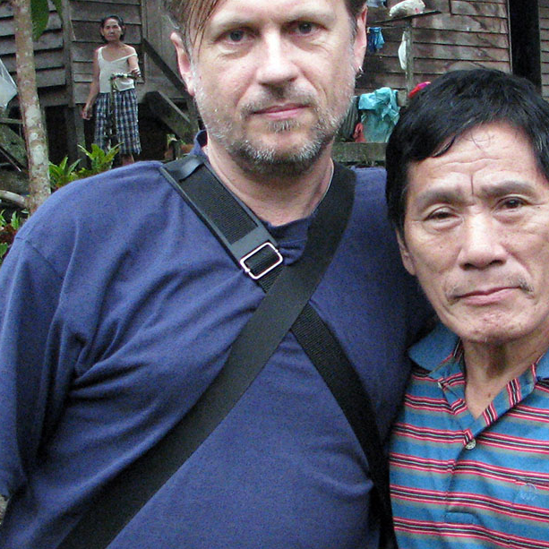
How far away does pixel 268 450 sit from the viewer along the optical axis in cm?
173

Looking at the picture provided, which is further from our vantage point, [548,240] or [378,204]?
[378,204]

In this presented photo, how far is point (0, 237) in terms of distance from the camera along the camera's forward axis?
6796mm

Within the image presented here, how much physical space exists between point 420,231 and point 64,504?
839mm

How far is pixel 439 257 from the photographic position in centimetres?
181

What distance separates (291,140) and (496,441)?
0.71 m

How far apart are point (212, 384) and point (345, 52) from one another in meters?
0.76

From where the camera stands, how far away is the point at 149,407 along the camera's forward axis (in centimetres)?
173

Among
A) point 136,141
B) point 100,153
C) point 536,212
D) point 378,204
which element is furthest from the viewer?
point 136,141

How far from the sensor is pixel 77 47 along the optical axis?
1177 centimetres

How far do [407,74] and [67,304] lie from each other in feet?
38.1

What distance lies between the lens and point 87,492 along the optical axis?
1.75 meters

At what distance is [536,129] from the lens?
1792 mm

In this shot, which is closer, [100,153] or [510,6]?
[100,153]

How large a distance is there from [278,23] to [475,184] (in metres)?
0.52

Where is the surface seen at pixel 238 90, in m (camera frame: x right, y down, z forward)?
(-0.07, -0.37, 1.92)

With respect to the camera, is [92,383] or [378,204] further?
[378,204]

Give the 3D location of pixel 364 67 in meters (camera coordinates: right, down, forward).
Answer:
(1.40, -3.20, 14.66)

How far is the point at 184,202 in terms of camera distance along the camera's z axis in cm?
193

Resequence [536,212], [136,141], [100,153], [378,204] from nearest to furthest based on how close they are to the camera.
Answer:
[536,212] → [378,204] → [100,153] → [136,141]

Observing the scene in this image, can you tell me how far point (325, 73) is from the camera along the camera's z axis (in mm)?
1948

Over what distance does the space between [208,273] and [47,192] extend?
292cm

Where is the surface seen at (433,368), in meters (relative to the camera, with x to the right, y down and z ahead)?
(0.33, 0.19, 1.93)
